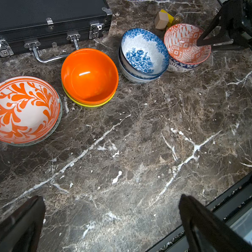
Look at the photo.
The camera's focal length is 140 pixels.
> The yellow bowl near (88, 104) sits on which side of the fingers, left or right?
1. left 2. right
1.
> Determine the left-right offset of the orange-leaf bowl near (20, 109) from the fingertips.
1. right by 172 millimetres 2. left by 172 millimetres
2.
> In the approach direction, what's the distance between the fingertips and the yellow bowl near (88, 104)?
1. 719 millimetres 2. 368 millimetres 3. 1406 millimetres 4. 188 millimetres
4.
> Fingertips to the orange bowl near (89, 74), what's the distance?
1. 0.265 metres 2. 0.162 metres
1.
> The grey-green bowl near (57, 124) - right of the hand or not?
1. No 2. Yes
1.
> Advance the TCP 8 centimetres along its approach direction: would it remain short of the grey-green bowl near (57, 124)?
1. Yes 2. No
1.
